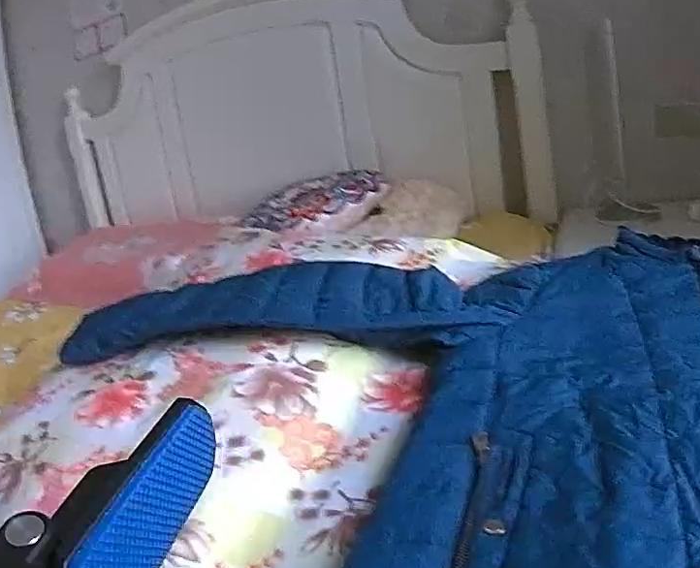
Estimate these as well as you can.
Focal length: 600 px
### How far is the spot at pixel (142, 345) from me, looking through this camera?
a. 29.8 cm b. 62.7 cm c. 131.6 cm
b.

### Which is the far one, the spot at pixel (318, 37) or the spot at pixel (293, 540)?
a. the spot at pixel (318, 37) b. the spot at pixel (293, 540)
a.

### Work out which of the spot at pixel (538, 458) and the spot at pixel (59, 476) is closer to the camera.
a. the spot at pixel (538, 458) b. the spot at pixel (59, 476)
a.

### depth of the spot at pixel (527, 78)
a. 206.6 cm b. 333.0 cm c. 536.8 cm d. 128.2 cm
d.

### Now find how far the spot at pixel (59, 476) is from the spot at pixel (538, 458).
a. 39.1 cm b. 69.8 cm
a.

### Let me know the depth of the spot at pixel (591, 448).
a. 82.7 cm b. 38.3 cm
b.

